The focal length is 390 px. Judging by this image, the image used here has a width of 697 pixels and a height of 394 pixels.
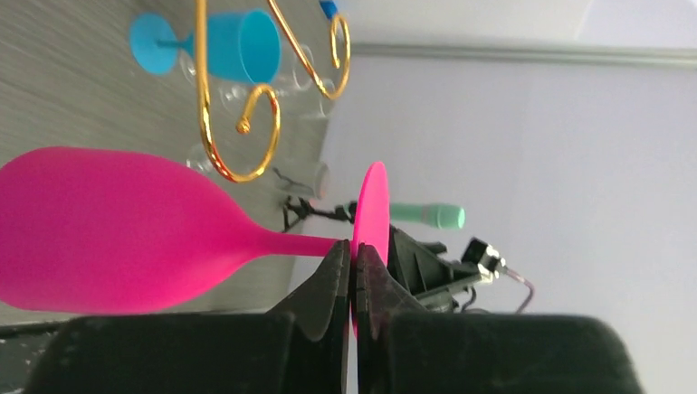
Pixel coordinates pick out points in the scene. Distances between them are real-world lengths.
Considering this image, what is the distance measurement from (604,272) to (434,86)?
59.3 centimetres

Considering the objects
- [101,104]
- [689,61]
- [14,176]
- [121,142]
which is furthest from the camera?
[689,61]

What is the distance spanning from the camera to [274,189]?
0.847 m

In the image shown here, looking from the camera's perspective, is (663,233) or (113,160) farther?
(663,233)

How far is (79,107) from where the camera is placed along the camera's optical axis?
43.1cm

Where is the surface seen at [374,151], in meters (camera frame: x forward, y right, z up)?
(1.035, 0.069, 0.121)

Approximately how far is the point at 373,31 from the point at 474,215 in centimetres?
54.5

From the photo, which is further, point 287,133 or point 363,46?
point 363,46

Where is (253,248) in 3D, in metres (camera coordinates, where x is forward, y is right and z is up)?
(0.161, -0.039, -0.021)

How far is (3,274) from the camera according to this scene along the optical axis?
154 millimetres

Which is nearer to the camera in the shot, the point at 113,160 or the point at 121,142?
the point at 113,160

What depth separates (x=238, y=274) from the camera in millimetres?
772

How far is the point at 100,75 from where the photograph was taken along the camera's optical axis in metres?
0.447

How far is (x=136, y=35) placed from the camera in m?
0.478

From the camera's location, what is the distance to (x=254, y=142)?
0.750 m

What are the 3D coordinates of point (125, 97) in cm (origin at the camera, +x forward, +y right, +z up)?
(48.0, -27.3, 12.3)

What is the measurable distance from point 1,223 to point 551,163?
96.5 cm

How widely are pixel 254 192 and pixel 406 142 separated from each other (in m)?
0.434

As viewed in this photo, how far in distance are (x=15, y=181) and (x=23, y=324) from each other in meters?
0.367

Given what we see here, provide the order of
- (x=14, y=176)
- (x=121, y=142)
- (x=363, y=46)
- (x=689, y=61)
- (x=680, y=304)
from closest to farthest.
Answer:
(x=14, y=176)
(x=121, y=142)
(x=680, y=304)
(x=689, y=61)
(x=363, y=46)

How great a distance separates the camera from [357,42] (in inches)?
43.05

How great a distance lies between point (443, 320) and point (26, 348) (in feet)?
1.784

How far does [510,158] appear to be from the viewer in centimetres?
92.7
